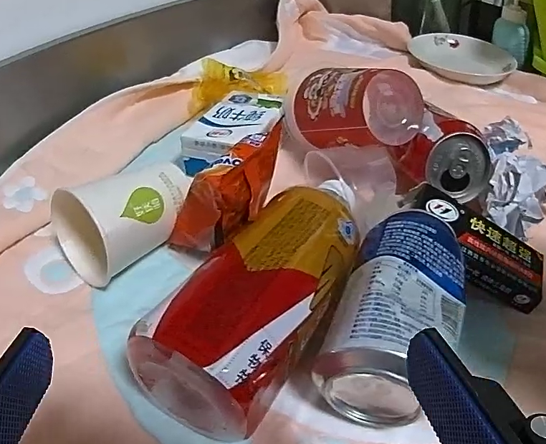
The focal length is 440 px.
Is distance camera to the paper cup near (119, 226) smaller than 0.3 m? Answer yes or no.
Yes
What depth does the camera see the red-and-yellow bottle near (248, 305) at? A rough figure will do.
Approximately 0.19 m
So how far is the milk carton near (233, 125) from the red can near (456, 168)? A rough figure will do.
Approximately 0.19 m
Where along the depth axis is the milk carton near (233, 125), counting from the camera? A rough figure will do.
Approximately 0.37 m
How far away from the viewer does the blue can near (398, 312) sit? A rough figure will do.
Approximately 0.19 m
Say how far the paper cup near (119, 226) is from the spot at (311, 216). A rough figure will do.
Approximately 0.11 m
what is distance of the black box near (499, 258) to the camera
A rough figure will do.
Approximately 0.26 m
